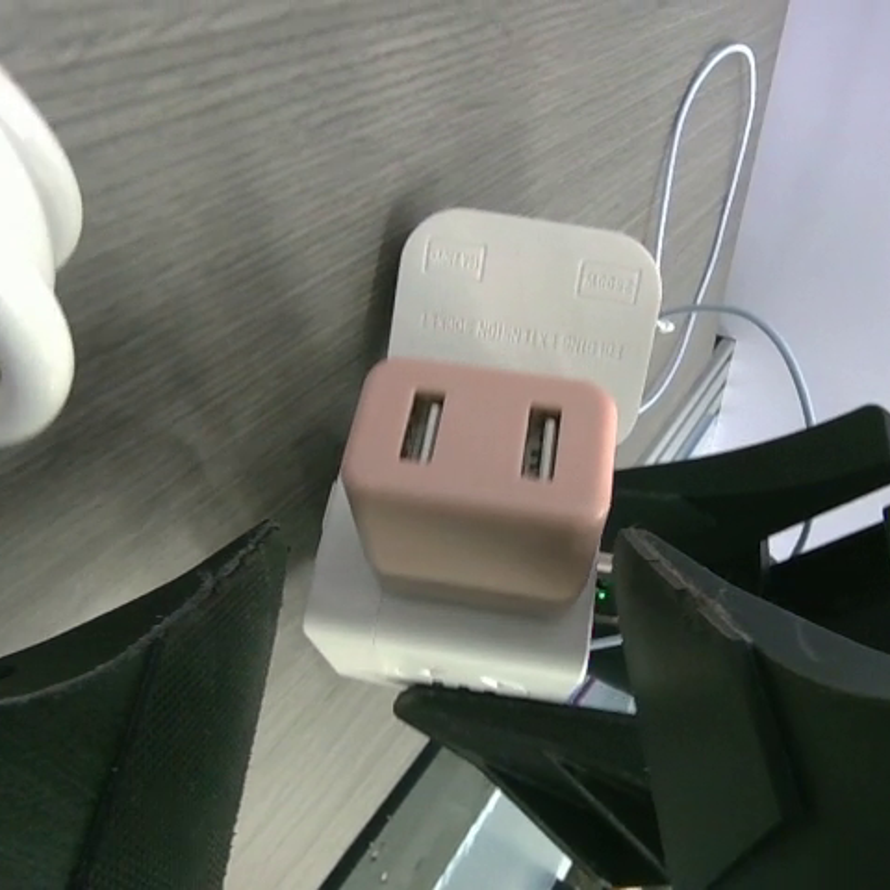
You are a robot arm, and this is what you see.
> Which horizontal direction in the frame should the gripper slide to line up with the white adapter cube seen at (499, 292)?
right
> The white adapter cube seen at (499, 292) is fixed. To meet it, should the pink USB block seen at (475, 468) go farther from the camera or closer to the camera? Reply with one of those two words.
farther
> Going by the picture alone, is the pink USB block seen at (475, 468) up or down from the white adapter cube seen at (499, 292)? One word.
down
